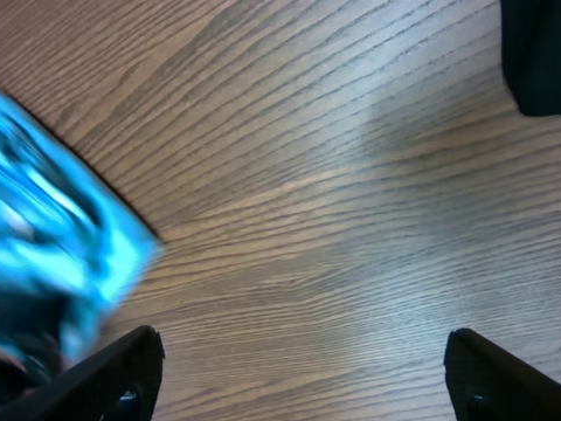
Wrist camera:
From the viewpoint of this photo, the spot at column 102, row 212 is 333 millimeters away.
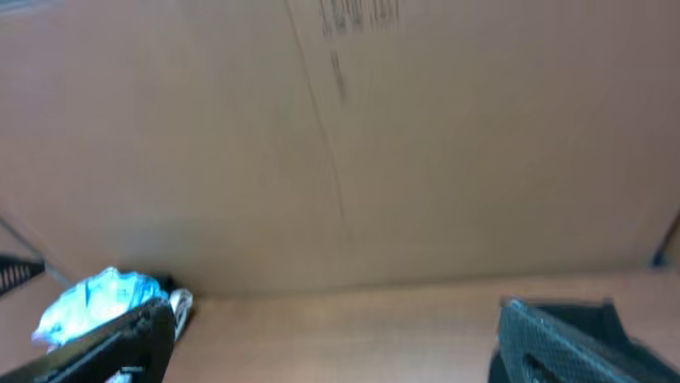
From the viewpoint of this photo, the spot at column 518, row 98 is 553 millimeters away.
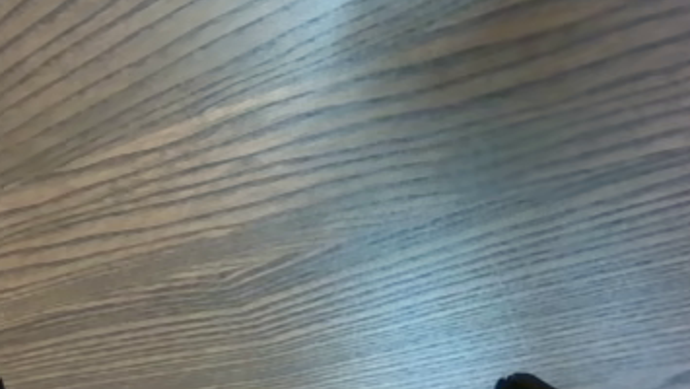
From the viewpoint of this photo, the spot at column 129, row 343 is 318 millimeters away.
